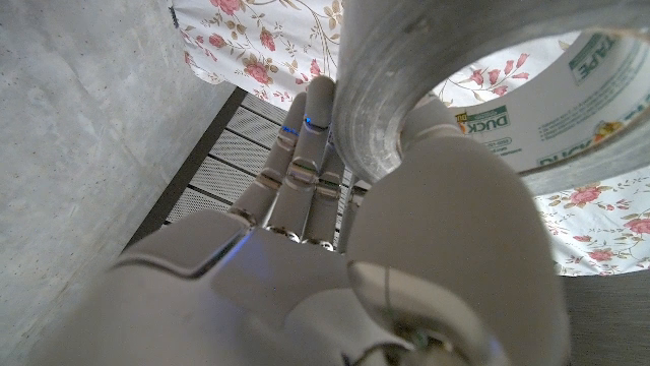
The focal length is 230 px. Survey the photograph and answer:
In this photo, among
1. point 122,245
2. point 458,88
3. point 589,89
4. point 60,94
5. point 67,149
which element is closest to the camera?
point 589,89

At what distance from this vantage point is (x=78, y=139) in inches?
24.36

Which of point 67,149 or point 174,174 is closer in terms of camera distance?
point 67,149

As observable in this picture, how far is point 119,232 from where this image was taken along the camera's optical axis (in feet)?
3.077

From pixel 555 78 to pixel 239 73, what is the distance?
0.700 m

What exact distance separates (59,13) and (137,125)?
14.65 inches

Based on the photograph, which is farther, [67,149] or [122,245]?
[122,245]

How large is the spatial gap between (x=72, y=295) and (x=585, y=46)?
1343 millimetres

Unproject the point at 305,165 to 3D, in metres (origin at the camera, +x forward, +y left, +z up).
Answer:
(0.119, 0.012, 0.013)

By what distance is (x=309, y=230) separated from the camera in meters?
0.117

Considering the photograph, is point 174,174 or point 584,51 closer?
point 584,51

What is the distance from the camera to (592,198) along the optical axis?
580 millimetres

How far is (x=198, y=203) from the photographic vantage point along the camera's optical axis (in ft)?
3.830

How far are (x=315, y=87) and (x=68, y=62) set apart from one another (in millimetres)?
758

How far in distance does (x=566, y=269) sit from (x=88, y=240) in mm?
1731

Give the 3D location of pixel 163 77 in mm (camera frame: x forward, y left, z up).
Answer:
(829, 609, 384)

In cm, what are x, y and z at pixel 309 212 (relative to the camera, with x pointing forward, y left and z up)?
(11.9, 1.0, -1.1)

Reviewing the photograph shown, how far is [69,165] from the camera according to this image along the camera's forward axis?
62.4 cm

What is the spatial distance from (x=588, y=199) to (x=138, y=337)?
89.4 centimetres

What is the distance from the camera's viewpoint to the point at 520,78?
0.431 m

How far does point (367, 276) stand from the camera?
0.175 feet

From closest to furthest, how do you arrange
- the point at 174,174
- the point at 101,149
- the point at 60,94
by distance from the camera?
the point at 60,94, the point at 101,149, the point at 174,174

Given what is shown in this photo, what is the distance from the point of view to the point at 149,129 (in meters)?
0.870
